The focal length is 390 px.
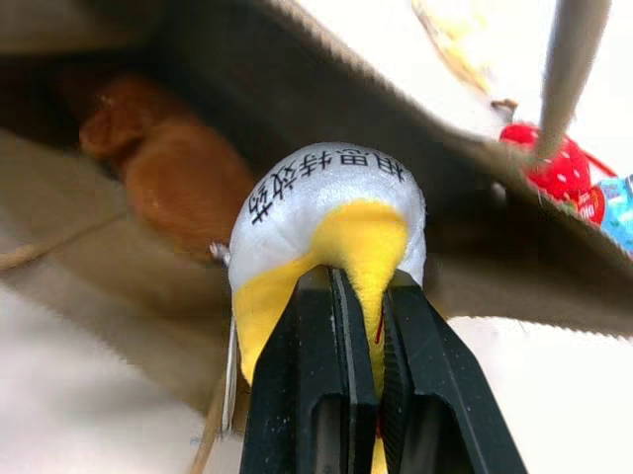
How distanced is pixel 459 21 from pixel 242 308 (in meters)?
0.48

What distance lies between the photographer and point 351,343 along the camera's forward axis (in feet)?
0.21

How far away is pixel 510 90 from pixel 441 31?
143 millimetres

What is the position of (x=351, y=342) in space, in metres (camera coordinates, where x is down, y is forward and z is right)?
(0.017, 0.064, 0.006)

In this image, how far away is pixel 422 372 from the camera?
0.06m

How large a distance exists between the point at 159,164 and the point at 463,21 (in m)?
0.43

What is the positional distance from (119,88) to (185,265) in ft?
0.29

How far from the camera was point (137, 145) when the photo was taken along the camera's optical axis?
0.583 ft

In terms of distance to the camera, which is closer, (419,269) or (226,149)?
(419,269)

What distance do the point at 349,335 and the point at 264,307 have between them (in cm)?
4.0

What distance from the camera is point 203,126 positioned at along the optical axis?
18.8 cm

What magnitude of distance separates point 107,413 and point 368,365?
127 millimetres

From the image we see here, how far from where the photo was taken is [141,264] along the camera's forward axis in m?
0.18

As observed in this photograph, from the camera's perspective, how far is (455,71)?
1.500 ft

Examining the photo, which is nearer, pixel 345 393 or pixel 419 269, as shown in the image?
pixel 345 393

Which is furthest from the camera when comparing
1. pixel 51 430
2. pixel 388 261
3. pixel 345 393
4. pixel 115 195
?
pixel 115 195

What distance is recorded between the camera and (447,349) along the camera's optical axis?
2.56 inches

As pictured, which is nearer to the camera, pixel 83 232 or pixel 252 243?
pixel 252 243

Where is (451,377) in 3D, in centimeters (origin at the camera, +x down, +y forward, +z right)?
(2.2, 6.0, 2.2)

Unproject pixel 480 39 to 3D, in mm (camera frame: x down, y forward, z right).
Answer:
(-235, 461, 199)

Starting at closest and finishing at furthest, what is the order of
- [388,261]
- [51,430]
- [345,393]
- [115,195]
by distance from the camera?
[345,393] → [388,261] → [51,430] → [115,195]

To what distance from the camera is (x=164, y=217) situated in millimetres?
171

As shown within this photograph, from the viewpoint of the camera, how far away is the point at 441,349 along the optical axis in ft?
0.21
